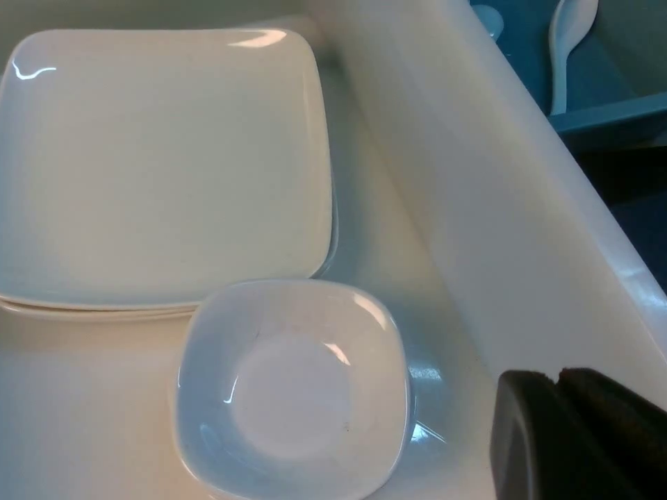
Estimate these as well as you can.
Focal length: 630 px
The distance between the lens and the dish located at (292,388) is 367 mm.
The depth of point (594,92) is 528 mm.
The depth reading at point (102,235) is 425 mm.
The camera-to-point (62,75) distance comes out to 482 mm.
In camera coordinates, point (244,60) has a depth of 500 mm.
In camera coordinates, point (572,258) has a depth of 312 mm.
